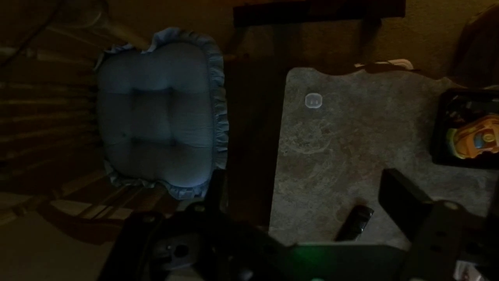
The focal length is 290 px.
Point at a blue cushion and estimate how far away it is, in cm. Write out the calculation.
Pixel: (156, 113)
Edge pixels: (155, 33), (168, 192)
Size in pixels = sqrt((168 - 155)**2 + (192 - 33)**2) = 160 px
True size ~ 46.9 cm
Distance = focal length * true size / size in pixels = 290 * 46.9 / 160 = 85.0 cm
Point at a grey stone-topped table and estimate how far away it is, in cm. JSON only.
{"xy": [343, 128], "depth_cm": 68.5}
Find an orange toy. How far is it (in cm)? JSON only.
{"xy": [477, 137], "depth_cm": 59.9}
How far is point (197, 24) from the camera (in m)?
1.25
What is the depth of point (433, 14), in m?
1.14
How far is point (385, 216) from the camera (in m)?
0.72
